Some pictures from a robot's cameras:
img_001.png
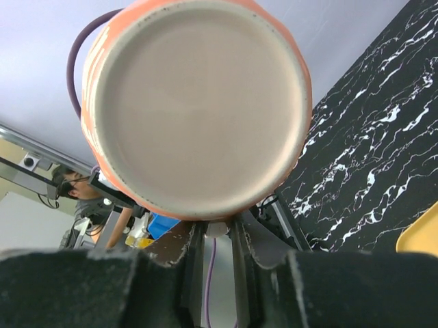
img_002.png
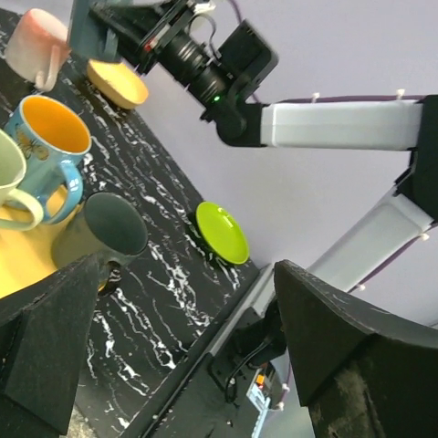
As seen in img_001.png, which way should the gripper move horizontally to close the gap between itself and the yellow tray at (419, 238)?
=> Right
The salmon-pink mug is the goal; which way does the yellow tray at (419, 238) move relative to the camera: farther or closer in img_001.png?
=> Closer
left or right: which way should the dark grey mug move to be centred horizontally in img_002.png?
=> Right
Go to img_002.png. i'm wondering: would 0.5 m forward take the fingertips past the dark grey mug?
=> Yes
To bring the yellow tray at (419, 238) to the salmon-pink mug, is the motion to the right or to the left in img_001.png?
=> Left
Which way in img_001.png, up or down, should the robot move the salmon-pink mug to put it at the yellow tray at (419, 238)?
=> Down
